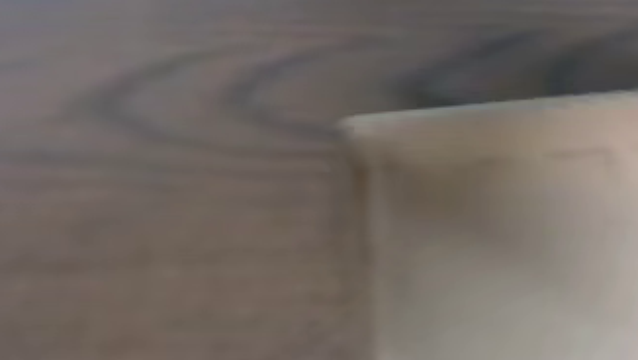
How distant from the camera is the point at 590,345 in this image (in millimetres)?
234

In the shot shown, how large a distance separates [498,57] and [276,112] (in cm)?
14.7

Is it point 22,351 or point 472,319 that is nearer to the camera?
point 472,319

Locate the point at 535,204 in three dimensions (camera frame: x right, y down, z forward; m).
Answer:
(0.090, 0.010, 0.255)

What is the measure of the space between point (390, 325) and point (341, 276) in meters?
0.121

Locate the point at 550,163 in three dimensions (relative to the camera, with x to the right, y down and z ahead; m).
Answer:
(0.099, -0.007, 0.260)

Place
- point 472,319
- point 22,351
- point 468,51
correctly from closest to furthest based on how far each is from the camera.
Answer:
point 472,319, point 22,351, point 468,51

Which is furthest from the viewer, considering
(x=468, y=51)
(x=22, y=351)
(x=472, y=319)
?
(x=468, y=51)

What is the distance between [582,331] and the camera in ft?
0.773

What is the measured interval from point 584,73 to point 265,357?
26.4 centimetres

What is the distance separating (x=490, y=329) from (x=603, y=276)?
0.170ft

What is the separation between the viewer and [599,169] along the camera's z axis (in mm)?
257

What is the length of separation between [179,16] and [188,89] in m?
0.058

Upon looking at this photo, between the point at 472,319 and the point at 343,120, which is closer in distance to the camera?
the point at 472,319

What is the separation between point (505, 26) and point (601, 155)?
0.182 m

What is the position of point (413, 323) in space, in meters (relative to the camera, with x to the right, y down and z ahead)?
(0.038, 0.057, 0.245)

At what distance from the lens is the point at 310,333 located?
0.355m

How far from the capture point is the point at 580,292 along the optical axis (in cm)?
24.1

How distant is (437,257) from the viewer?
0.829ft

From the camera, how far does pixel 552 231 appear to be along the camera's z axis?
0.823 ft

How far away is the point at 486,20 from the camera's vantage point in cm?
42.0

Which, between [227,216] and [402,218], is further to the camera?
[227,216]

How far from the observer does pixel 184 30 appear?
0.449m
